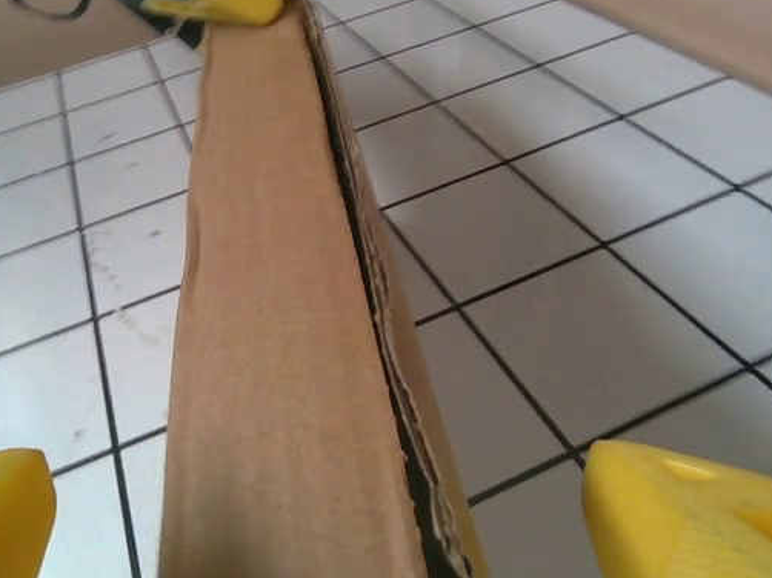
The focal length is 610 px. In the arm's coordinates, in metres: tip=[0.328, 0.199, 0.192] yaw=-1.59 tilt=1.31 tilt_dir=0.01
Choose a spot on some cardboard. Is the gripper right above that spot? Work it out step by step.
Cardboard: at (314, 494)
Where the gripper would land: (324, 514)
Offset right in the picture ≈ -0.002 m
Offset up in the picture ≈ 0.004 m
Picture right, in the arm's axes = (cos(yaw), sin(yaw)) = (cos(-1.59), sin(-1.59)) = (-0.019, -1.000)
Picture up, in the arm's axes = (-sin(yaw), cos(yaw)) = (1.000, -0.019)
Move = offset right × picture right + offset up × picture up = -0.002 × (-0.019, -1.000) + 0.004 × (1.000, -0.019) = (0.004, 0.002) m
Goal = tip + move = (0.328, 0.199) + (0.004, 0.002) = (0.332, 0.201) m
Length of the move = √(0.004² + 0.002²) = 0.004 m
Lined up (within 0.02 m)? 0.004 < 0.02, so yes
